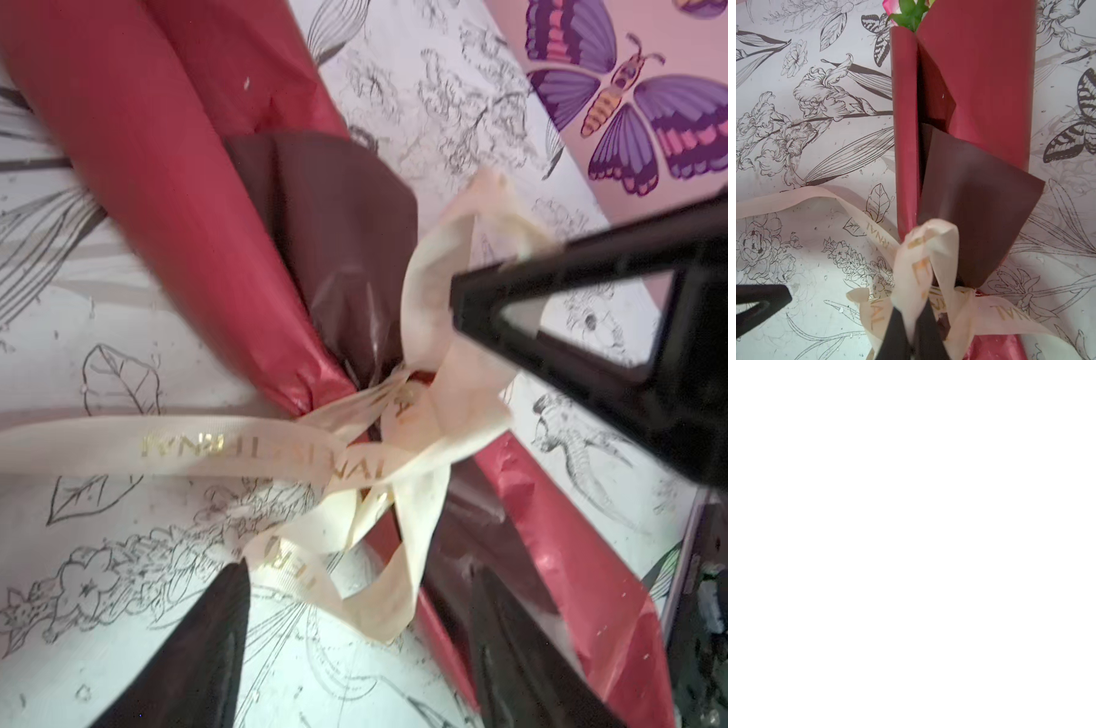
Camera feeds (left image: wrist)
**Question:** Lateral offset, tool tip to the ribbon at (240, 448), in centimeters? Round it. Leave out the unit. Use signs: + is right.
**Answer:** -5

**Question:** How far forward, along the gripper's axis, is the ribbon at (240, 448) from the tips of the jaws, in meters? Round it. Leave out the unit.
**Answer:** 0.09

